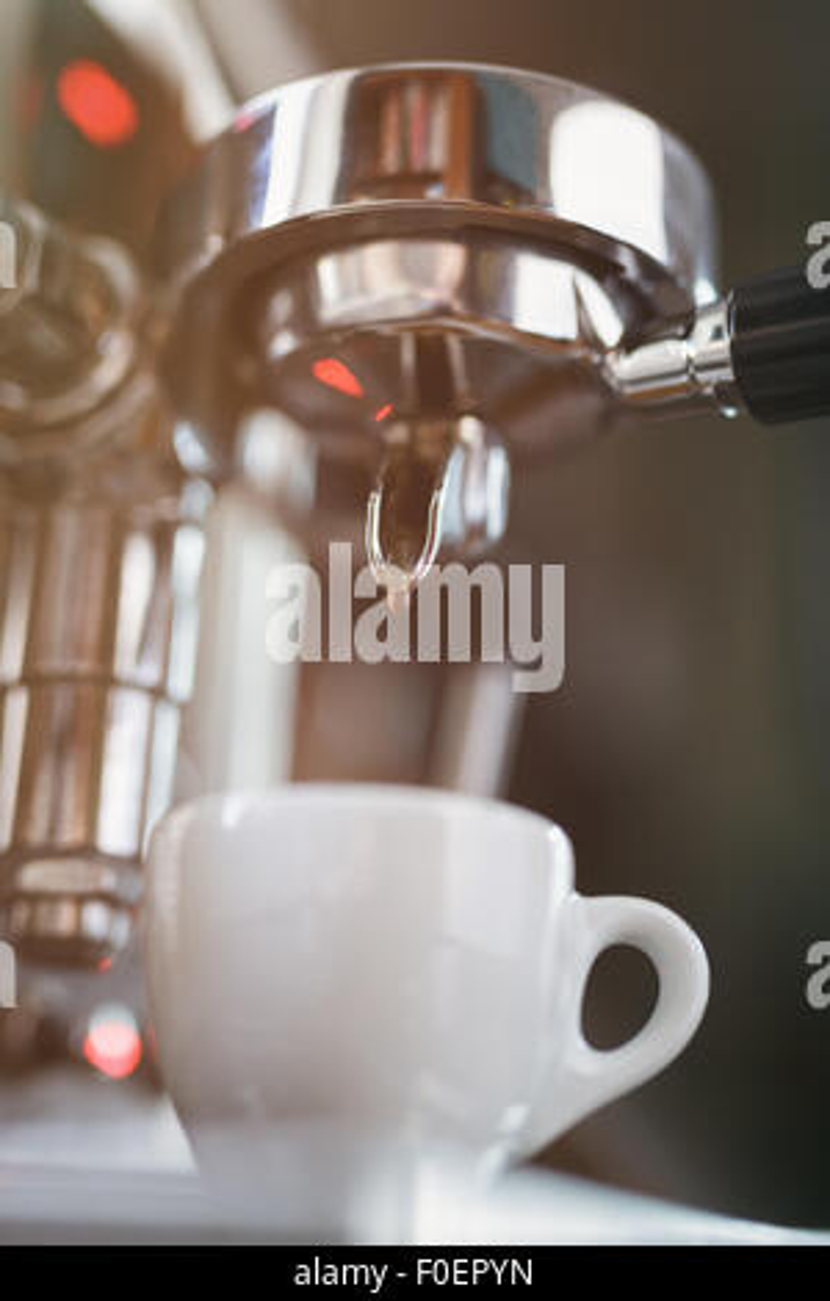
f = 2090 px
> I'm trying to figure out how much farther back the point at (792, 449) is than the white ceramic cup at (391, 975). Any idea in metres?
0.079 m.
> Depth reading at the cup rim at (366, 793) in metres?
0.308 m.
> What's the camera depth reading for the point at (358, 283) in metres?
0.318 m.
> What is the depth value of the cup handle at (659, 1031) in metres?
0.319 m.
> What depth does the camera see the red indicator light at (98, 103) at in metres?
0.400 m.
